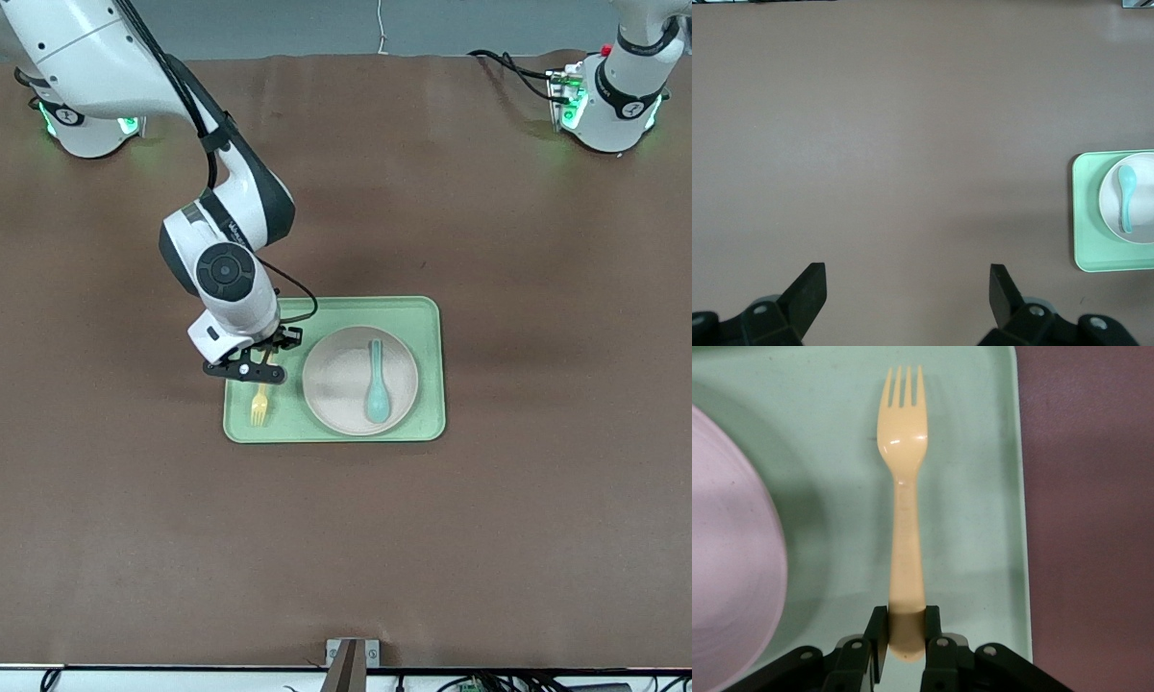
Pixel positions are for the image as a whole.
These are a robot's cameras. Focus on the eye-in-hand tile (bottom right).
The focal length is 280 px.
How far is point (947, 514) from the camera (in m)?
0.17
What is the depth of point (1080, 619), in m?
0.20
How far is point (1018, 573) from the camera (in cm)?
18.1
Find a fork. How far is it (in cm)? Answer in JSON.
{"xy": [904, 511], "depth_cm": 15.2}
